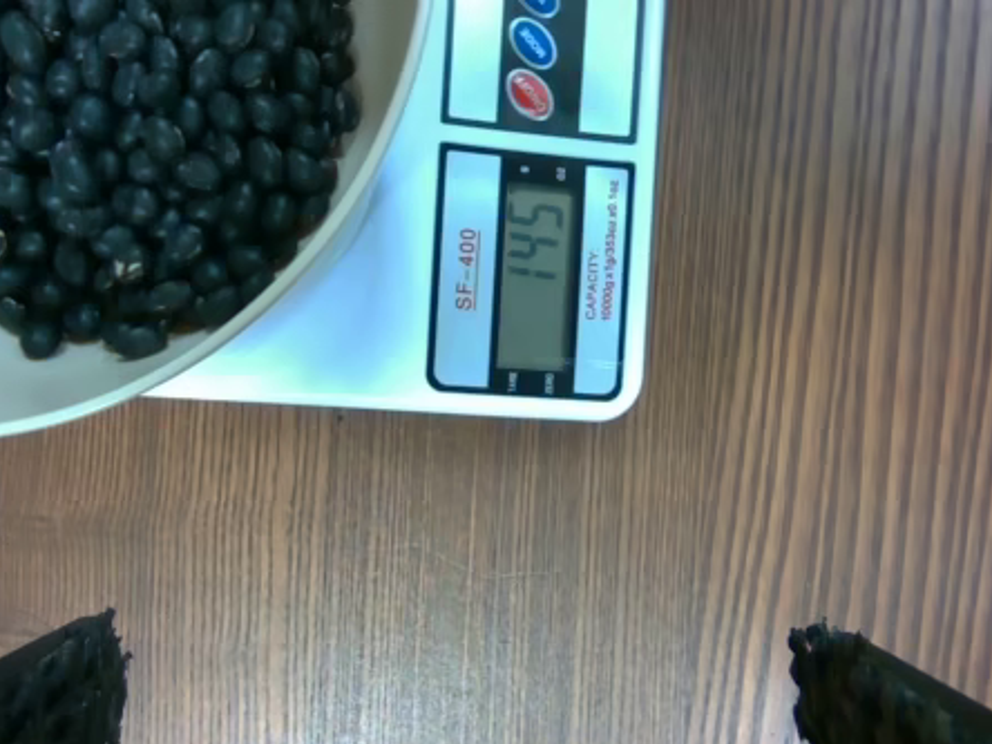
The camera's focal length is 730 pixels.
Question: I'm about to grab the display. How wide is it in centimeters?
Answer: 1.9 centimetres

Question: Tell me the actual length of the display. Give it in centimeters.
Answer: 5.1 centimetres

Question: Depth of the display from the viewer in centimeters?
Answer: 20.2 centimetres

